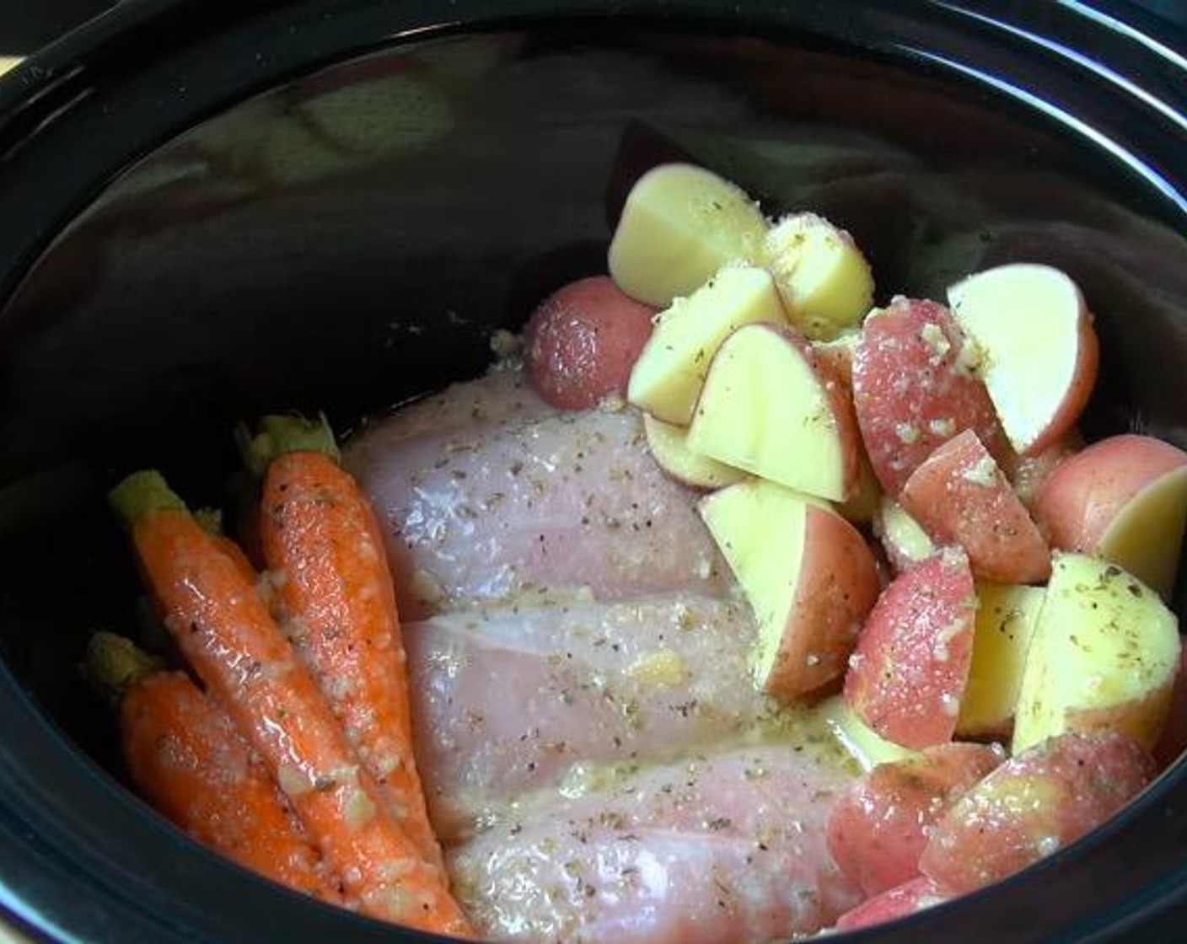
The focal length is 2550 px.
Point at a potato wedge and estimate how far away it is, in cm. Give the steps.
Pixel: (793, 581)
Endpoints: (758, 479), (831, 680)
Apparent size = sqrt((831 - 758)^2 + (680 - 479)^2) = 214 px
Actual size: about 5.8 cm
Depth = focal length * actual size / apparent size = 2550 * 5.8 / 214 = 69.1 cm
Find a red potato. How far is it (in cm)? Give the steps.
Pixel: (1033, 807)
Endpoints: (924, 871), (1137, 746)
Apparent size = sqrt((1137 - 924)^2 + (871 - 746)^2) = 247 px
Actual size: about 5.7 cm
Depth = focal length * actual size / apparent size = 2550 * 5.7 / 247 = 58.8 cm
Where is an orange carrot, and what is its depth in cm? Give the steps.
Pixel: (278, 710)
Endpoints: (125, 482), (456, 935)
Apparent size = sqrt((456 - 125)^2 + (935 - 482)^2) = 561 px
Actual size: about 14.6 cm
Depth = focal length * actual size / apparent size = 2550 * 14.6 / 561 = 66.4 cm
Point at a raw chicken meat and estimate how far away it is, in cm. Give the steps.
Pixel: (526, 501)
Endpoints: (348, 465), (711, 540)
Apparent size = sqrt((711 - 348)^2 + (540 - 465)^2) = 371 px
Actual size: about 10.6 cm
Depth = focal length * actual size / apparent size = 2550 * 10.6 / 371 = 72.9 cm
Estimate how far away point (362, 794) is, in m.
0.65
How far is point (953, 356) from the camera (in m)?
0.71
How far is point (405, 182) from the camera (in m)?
0.74
